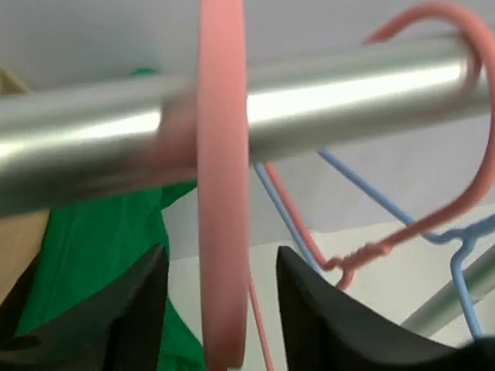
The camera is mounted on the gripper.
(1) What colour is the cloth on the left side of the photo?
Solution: The cloth is green.
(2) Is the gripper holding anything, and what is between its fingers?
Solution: It doesn't appear to be gripping anything yet, but a pink plastic strip, likely part of a hanger, is between its open fingers.
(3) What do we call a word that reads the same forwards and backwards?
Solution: It is called a palindrome.
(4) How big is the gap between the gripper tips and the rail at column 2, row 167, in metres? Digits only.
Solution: 0.089
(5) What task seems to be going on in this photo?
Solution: Handling clothes hangers on a rail
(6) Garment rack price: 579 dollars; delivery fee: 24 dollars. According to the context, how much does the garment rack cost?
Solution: The garment rack costs 579 dollars.
